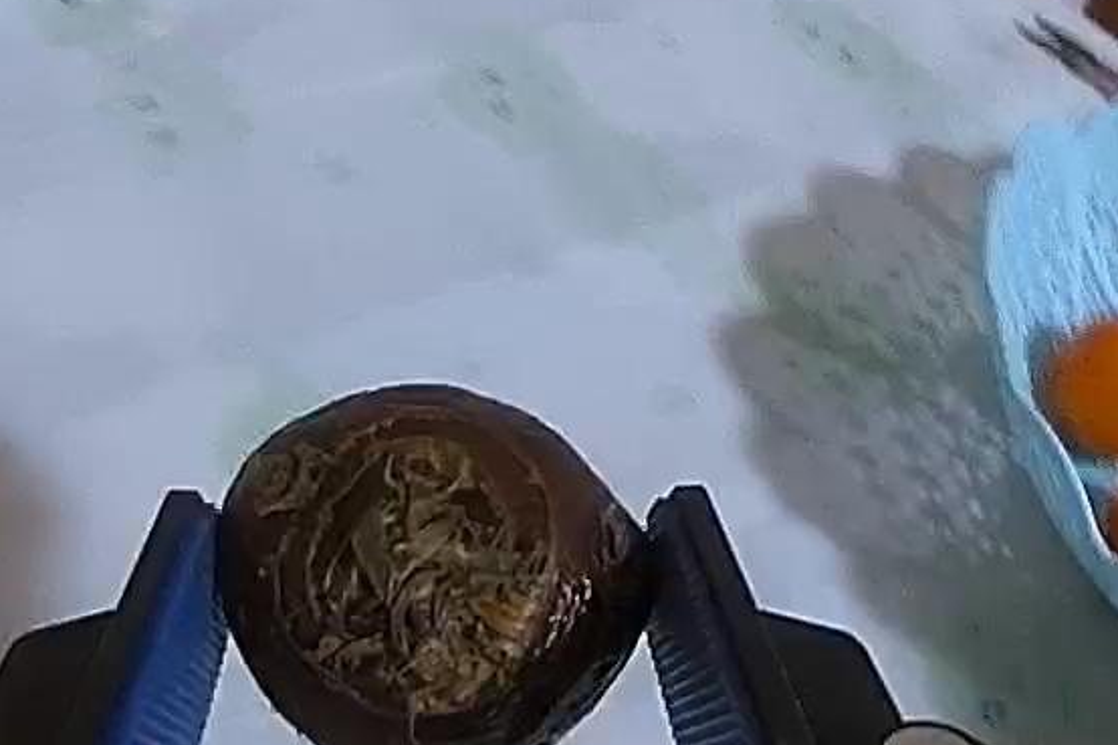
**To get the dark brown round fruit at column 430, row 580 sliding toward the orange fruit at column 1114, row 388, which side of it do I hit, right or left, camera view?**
Left.

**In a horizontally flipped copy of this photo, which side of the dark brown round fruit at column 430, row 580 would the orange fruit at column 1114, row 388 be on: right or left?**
Left.

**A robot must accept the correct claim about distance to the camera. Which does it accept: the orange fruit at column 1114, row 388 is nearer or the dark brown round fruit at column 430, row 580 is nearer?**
The dark brown round fruit is nearer.

